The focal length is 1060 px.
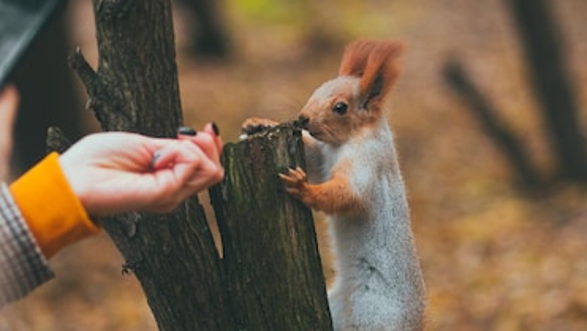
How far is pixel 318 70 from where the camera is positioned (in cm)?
1148

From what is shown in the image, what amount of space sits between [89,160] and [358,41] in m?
1.02

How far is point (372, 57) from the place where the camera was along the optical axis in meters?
2.67

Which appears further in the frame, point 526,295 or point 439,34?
point 439,34

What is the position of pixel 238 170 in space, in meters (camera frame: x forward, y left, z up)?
(2.29, 0.12, -0.01)

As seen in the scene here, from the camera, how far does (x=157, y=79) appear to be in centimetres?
241

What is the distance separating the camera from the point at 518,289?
636 cm

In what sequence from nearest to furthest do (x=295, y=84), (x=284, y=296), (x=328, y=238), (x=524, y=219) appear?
(x=284, y=296) → (x=328, y=238) → (x=524, y=219) → (x=295, y=84)

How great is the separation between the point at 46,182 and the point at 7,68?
0.90 meters

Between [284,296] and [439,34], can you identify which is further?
[439,34]

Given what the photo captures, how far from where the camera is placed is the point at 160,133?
240cm

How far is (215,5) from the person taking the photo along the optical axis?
39.4 feet

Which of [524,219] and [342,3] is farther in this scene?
[342,3]

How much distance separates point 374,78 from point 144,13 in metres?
0.60

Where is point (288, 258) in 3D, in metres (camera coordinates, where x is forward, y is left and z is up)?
(2.31, 0.01, -0.20)

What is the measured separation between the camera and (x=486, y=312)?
6.12 meters

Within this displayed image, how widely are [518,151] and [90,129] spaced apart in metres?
3.30

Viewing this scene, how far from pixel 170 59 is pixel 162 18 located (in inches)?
3.7

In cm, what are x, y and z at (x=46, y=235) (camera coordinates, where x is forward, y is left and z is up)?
(185, 43, -12)

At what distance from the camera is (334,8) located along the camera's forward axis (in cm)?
1381

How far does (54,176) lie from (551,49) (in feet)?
21.0

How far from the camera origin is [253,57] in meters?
12.1

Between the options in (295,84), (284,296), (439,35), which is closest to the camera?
(284,296)
